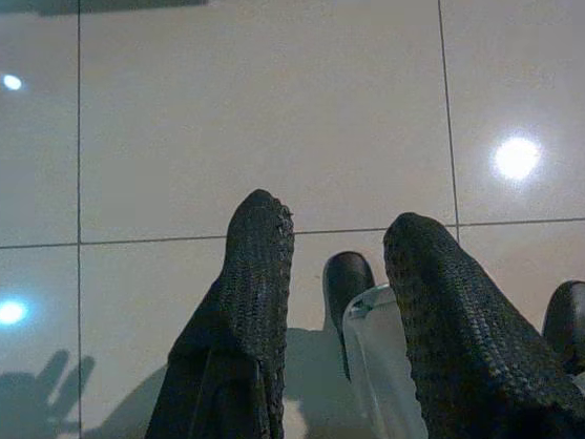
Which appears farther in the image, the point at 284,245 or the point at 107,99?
the point at 107,99

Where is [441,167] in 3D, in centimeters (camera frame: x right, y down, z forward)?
(21.8, -7.6, 61.5)

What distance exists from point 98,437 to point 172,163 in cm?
41.3

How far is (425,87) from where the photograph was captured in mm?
621

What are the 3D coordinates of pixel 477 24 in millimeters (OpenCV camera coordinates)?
(276, -291, 619)

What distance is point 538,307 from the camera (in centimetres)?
60.4

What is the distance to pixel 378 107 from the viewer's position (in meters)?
0.624

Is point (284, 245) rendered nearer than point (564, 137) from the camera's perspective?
Yes

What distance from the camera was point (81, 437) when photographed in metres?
0.634

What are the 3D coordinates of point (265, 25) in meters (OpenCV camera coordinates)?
(-0.041, -0.292, 0.638)

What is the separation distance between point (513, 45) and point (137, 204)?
0.606 meters

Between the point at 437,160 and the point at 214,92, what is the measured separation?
0.346 metres

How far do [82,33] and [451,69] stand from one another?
56.1 centimetres

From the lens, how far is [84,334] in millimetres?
637

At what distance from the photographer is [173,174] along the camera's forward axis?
643 millimetres

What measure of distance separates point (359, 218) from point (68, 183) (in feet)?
1.417

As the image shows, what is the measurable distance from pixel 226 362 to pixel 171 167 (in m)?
0.615

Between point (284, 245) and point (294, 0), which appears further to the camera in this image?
point (294, 0)

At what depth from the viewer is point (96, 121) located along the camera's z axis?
0.645m

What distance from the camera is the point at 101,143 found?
64.3cm

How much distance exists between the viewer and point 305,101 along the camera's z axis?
2.069 feet
